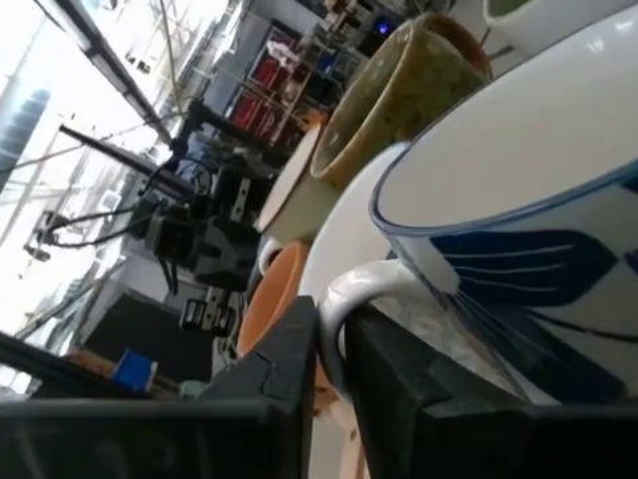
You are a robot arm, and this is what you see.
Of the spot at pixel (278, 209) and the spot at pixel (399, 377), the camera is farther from the spot at pixel (278, 209).
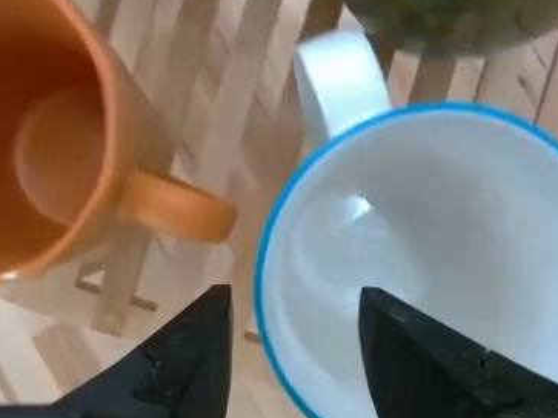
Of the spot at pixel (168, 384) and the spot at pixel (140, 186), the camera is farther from the spot at pixel (140, 186).
